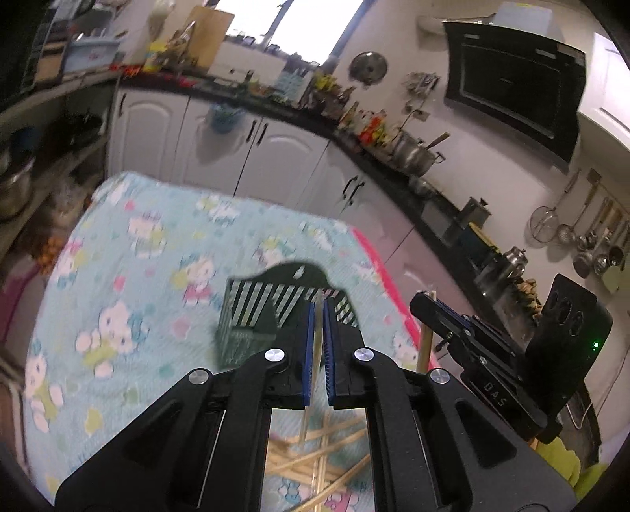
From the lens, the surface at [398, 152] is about 112.7 centimetres away.
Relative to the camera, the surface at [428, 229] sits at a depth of 68.2 centimetres.
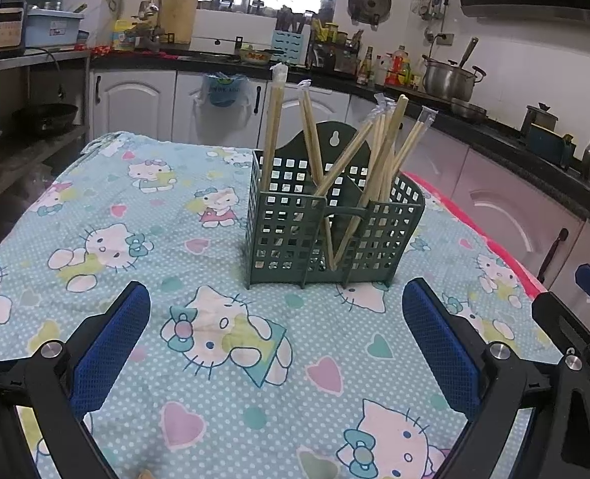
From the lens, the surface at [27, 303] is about 20.8 centimetres away.
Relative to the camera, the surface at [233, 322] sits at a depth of 26.9 centimetres.
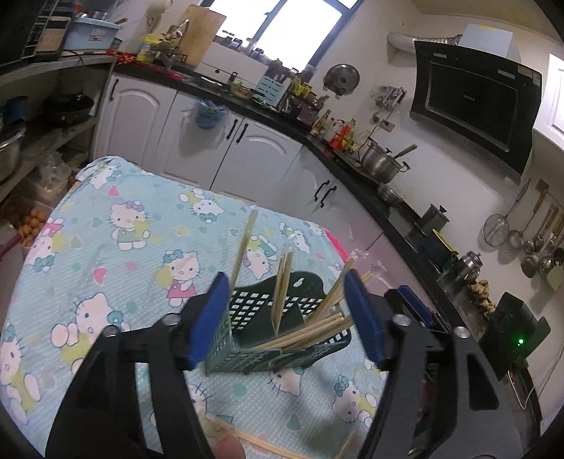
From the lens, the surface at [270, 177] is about 141.7 centimetres away.
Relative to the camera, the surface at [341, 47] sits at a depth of 138.3 centimetres.
